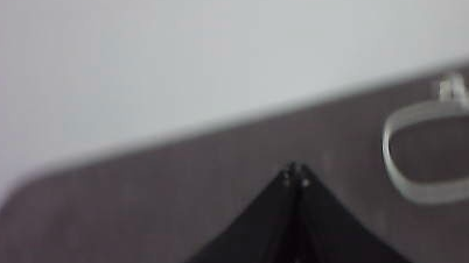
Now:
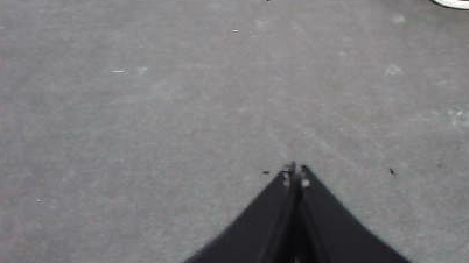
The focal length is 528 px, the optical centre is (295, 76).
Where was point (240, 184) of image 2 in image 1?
out of view
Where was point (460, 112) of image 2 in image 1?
out of view
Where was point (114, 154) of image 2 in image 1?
out of view
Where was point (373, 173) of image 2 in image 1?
out of view
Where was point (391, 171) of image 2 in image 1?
out of view
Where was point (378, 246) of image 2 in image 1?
on the gripper
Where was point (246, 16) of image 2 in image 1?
hidden
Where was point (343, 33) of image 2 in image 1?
hidden
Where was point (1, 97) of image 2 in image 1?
out of view
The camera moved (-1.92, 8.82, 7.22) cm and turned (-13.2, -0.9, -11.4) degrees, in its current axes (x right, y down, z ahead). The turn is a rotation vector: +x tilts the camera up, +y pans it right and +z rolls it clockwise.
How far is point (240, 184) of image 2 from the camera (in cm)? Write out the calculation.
In image 1: out of view, so can't triangulate
Estimated depth: about 30.2 cm
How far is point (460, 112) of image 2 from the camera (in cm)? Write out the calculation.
In image 1: out of view, so can't triangulate
Estimated depth: about 35.2 cm
